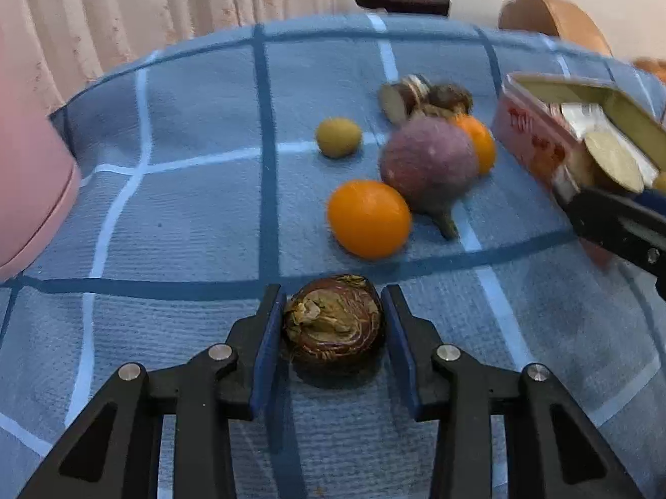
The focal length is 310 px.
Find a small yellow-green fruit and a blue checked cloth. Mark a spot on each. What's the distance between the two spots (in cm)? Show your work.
Small yellow-green fruit: pixel (338, 137), depth: about 18.7 cm
Blue checked cloth: pixel (186, 219), depth: about 16.8 cm
Difference across the image: about 10.2 cm
Depth difference = 18.7 - 16.8 = 1.9 cm
Distance = sqrt(difference across the image^2 + depth difference^2) = sqrt(10.2^2 + 1.9^2) = 10.4 cm
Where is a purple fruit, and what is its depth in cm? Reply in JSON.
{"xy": [428, 164], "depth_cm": 13.3}
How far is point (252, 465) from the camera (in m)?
0.082
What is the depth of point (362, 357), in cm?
9.7
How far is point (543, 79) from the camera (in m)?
0.197
